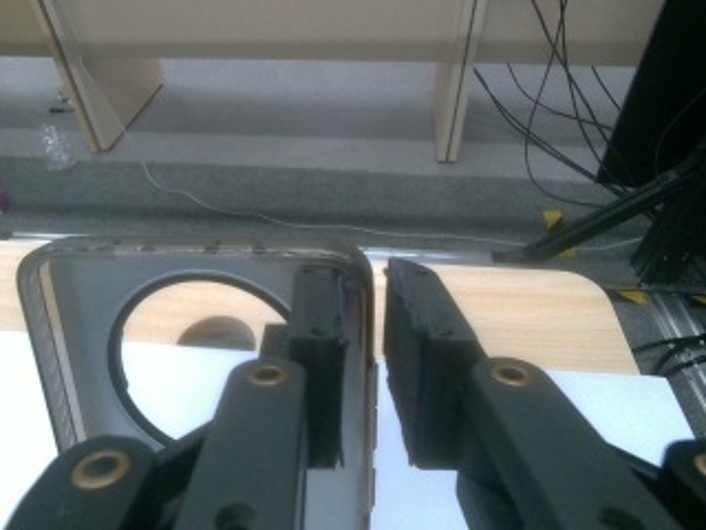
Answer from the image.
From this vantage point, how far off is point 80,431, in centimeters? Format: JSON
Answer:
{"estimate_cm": 14}
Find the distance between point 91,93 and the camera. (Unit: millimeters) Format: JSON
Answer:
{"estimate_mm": 1483}
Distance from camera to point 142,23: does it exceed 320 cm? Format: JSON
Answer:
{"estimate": false}
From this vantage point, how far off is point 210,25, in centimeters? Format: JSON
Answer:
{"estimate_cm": 134}
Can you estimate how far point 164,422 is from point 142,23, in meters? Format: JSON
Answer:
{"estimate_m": 1.44}
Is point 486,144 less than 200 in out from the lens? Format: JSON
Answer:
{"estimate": true}
